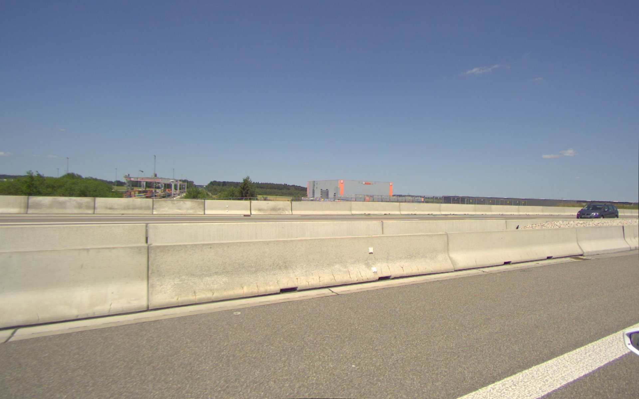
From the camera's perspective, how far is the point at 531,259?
884 centimetres

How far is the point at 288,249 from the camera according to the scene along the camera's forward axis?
5424 mm

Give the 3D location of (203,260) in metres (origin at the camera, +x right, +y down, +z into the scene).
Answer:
(-1.71, 0.82, 4.72)

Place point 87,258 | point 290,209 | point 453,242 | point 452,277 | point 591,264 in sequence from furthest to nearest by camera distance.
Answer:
point 290,209, point 591,264, point 453,242, point 452,277, point 87,258

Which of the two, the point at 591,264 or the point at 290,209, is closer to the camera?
the point at 591,264

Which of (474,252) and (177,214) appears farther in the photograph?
(177,214)

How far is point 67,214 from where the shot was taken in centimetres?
1967

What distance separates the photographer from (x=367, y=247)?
629cm

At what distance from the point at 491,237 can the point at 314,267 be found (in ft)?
17.1

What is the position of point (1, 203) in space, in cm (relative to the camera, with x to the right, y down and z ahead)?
(-1974, 10, 2019)

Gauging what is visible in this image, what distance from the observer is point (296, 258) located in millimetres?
5500

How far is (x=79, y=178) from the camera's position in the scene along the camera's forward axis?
226ft

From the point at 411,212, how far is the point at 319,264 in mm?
30061

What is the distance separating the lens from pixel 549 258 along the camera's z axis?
900 centimetres

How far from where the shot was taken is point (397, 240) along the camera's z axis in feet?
21.9

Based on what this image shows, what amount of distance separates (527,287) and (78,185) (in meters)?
74.6

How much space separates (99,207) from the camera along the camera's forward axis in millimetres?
22254

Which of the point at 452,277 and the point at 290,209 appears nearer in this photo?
the point at 452,277

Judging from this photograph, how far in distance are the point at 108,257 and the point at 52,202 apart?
2254cm

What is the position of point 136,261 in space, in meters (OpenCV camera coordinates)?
(-2.45, 0.75, 4.33)

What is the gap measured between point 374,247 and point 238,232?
308 centimetres

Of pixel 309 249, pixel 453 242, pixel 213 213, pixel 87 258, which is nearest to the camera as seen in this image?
pixel 87 258

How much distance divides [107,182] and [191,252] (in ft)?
294
